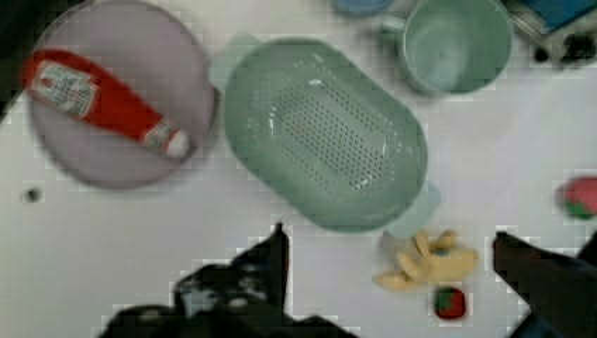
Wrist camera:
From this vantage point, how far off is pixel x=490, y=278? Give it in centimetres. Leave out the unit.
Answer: 58.1
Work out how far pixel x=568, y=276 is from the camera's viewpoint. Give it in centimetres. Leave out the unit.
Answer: 12.6
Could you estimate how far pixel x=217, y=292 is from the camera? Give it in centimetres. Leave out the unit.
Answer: 10.8
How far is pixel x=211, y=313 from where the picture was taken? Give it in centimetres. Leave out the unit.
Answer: 10.4
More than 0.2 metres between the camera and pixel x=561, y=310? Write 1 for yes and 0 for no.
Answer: 0
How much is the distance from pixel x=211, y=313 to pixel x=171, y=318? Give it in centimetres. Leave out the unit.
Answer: 1.1
